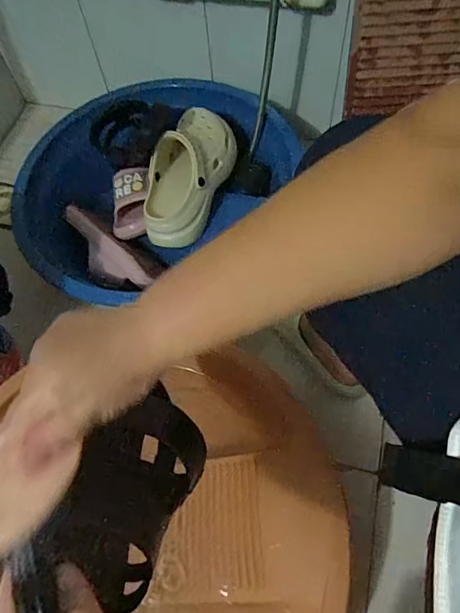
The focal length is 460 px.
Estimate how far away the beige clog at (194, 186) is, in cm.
77.5
